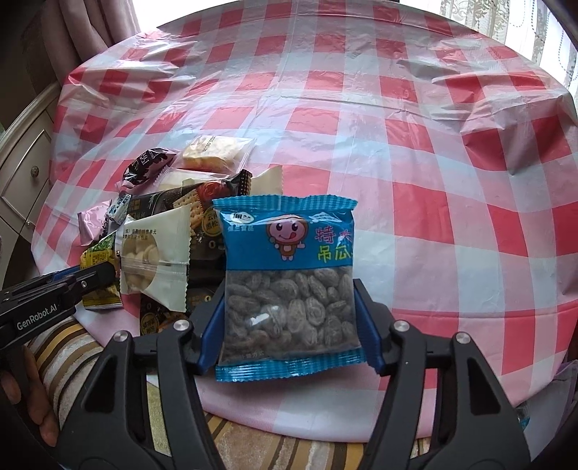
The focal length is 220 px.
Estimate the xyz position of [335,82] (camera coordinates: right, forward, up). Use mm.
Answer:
(63, 278, 212)

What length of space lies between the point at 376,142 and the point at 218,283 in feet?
0.650

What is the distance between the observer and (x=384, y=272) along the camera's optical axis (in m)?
0.141

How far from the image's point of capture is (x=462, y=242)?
0.476ft

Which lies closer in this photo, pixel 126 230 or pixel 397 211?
pixel 126 230

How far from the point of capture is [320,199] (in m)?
0.123

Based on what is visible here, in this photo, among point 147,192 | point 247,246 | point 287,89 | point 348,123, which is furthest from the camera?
point 287,89

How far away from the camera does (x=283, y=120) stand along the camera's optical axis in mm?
239

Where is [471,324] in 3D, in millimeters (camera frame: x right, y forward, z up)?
(130, 111, -72)

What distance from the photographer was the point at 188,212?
0.123m

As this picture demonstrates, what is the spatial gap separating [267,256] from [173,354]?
2.44 inches

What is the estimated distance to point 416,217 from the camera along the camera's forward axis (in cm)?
16.1

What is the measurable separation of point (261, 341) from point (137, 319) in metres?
0.115

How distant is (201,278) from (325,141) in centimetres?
17.1

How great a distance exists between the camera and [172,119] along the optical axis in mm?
278

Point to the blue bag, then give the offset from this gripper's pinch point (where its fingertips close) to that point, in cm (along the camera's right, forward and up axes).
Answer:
(289,286), offset (-0.3, -2.7, 0.8)

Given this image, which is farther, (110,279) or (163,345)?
(110,279)

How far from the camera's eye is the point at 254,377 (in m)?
0.089
